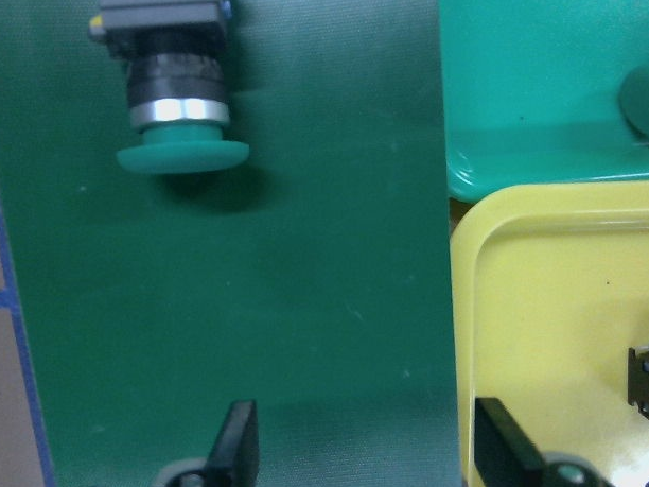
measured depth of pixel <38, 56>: 15.7 centimetres
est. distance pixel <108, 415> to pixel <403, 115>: 14.8 centimetres
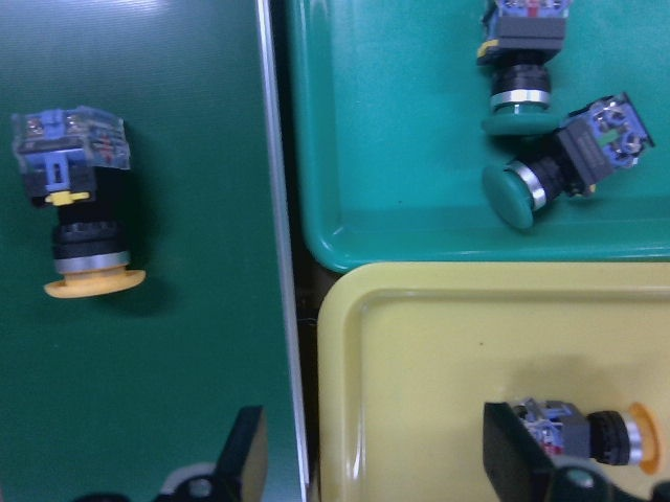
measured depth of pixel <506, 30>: 23.7 centimetres
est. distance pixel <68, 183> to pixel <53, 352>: 9.1 centimetres
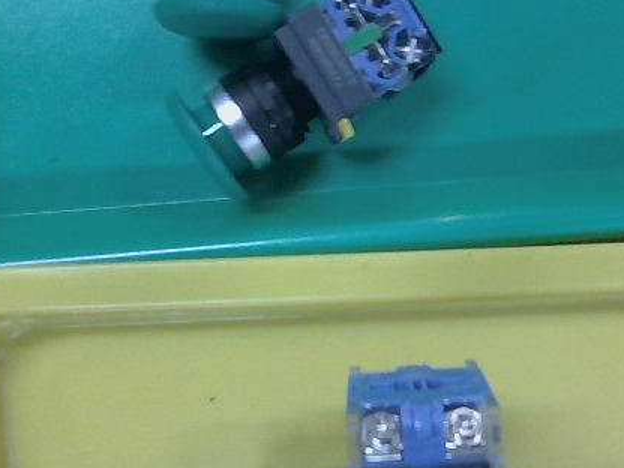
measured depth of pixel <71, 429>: 24.7 centimetres
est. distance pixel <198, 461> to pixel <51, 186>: 10.6 centimetres
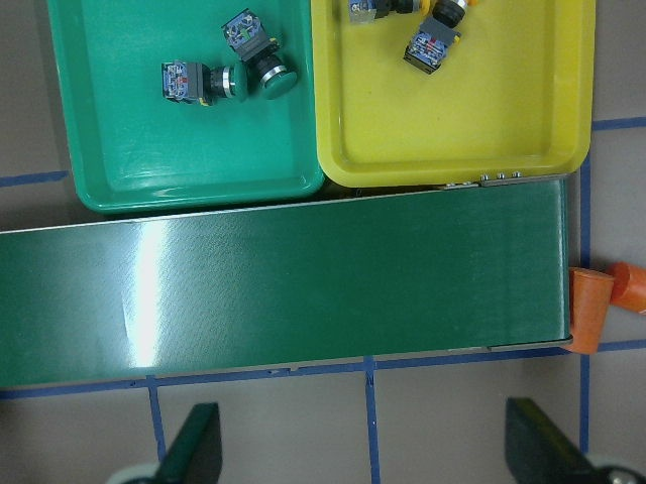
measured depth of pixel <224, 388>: 52.4 centimetres
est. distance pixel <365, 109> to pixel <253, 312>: 23.1 centimetres
